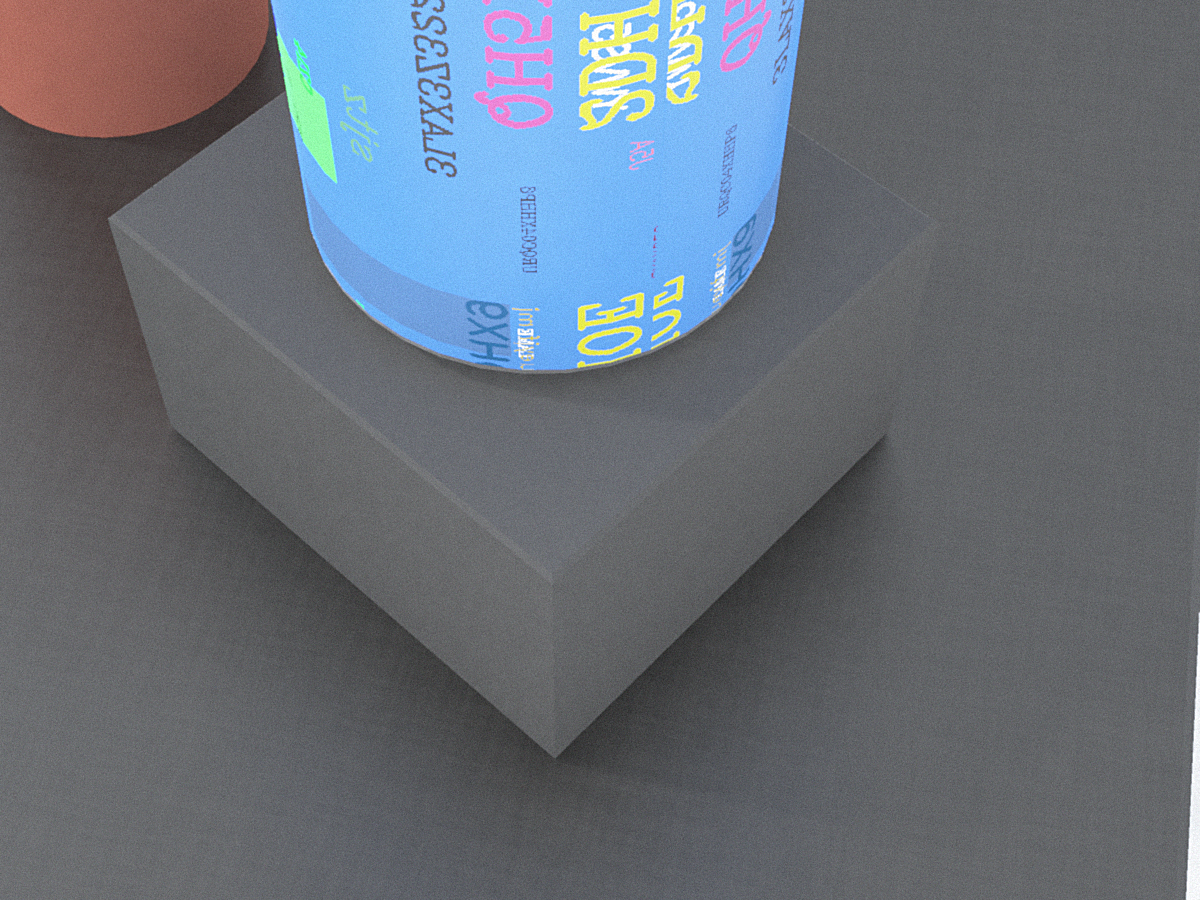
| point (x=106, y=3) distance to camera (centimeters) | 32.4 |
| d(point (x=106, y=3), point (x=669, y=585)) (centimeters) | 13.9 |
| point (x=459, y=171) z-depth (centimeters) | 22.4 |
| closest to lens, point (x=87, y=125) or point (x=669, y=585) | point (x=669, y=585) |
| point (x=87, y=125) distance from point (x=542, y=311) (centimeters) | 14.4 |
